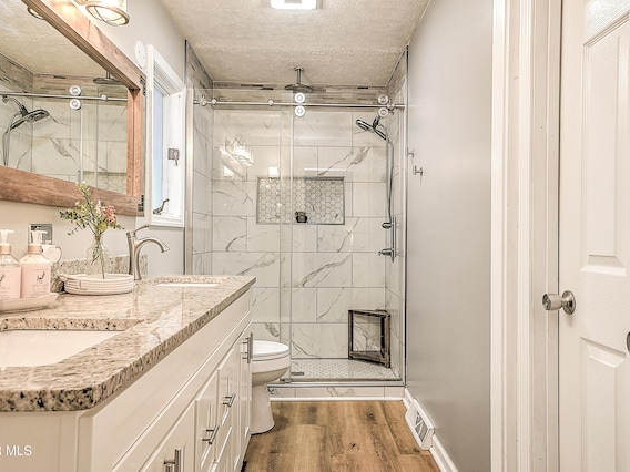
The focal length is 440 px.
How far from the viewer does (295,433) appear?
247 centimetres

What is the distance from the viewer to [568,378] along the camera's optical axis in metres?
1.22

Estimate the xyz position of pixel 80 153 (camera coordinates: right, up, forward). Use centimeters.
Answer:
(-87, 31, 168)

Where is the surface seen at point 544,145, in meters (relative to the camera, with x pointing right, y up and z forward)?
(0.67, 0.26, 1.28)

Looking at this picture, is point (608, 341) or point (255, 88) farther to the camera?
point (255, 88)

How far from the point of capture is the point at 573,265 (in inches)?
47.0

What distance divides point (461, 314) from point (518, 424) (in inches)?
22.8

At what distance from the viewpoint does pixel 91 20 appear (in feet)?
5.71

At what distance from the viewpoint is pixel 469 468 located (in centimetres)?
171

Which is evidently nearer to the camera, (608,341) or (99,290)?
(608,341)

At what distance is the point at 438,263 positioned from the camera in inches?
86.9

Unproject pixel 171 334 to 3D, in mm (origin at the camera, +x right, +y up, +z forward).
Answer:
(-295, -202, 922)

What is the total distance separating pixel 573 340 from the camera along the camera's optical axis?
1194 millimetres

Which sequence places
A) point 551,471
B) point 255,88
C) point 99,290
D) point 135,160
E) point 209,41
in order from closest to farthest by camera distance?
point 551,471
point 99,290
point 135,160
point 209,41
point 255,88

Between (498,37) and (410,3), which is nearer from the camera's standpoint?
(498,37)

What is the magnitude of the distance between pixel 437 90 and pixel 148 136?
59.9 inches

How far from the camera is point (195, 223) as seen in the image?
324 centimetres

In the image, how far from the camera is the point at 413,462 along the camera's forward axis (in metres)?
2.12

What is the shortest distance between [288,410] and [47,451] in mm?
2392

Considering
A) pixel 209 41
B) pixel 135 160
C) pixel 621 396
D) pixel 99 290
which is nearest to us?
pixel 621 396

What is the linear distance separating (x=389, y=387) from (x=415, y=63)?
2.17m

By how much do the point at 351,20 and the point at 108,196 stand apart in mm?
1765

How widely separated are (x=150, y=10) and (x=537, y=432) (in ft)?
8.54
